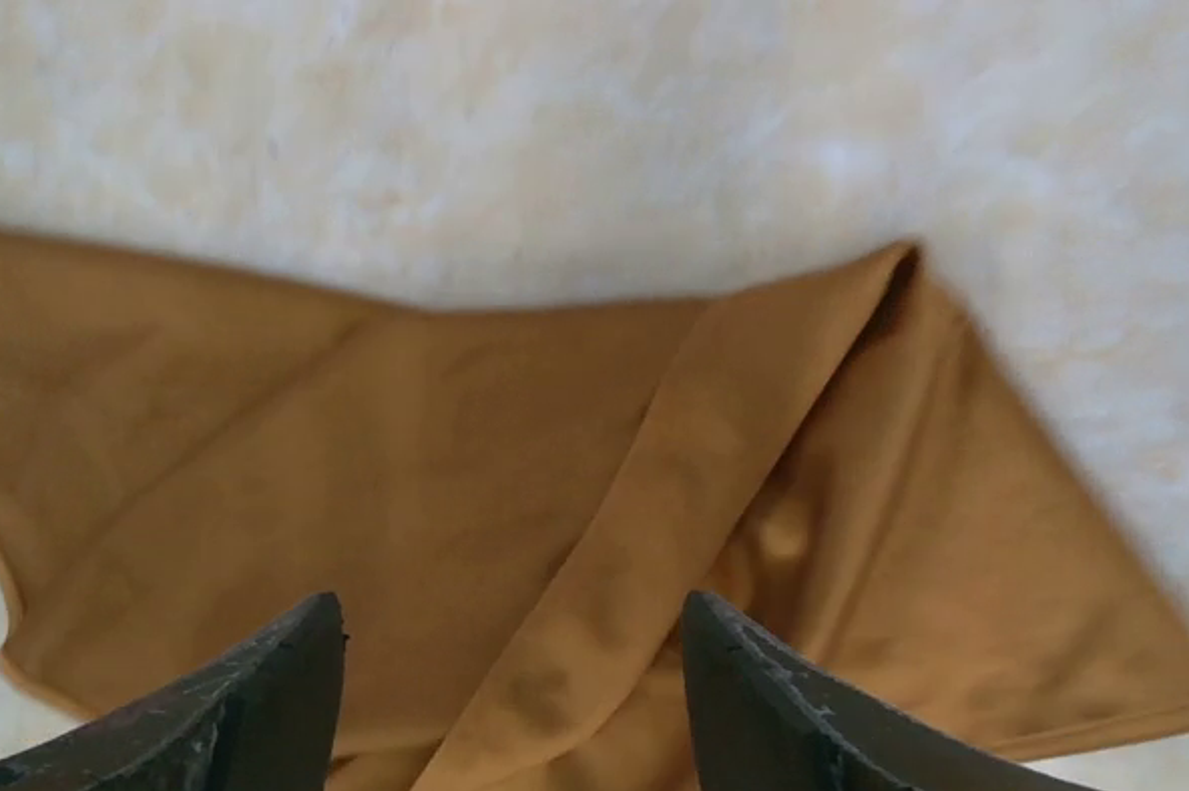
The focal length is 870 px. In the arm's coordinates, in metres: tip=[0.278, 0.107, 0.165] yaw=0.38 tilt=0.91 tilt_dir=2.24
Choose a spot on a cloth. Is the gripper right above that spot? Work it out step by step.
Cloth: at (223, 440)
Spot straight below the gripper: (667, 548)
Offset right in the picture ~ -0.183 m
Offset up in the picture ~ 0.037 m
Picture right, in the arm's axes = (cos(yaw), sin(yaw)) = (cos(0.38), sin(0.38)) = (0.929, 0.371)
Picture up, in the arm's axes = (-sin(yaw), cos(yaw)) = (-0.371, 0.929)
Move = offset right * picture right + offset up * picture up = -0.183 * (0.929, 0.371) + 0.037 * (-0.371, 0.929) = (-0.184, -0.034) m
Goal = tip + move = (0.278, 0.107) + (-0.184, -0.034) = (0.094, 0.073) m
Length of the move = sqrt((-0.184)**2 + (-0.034)**2) = 0.187 m
Lined up (within 0.02 m)? 0.187 >= 0.02, so no
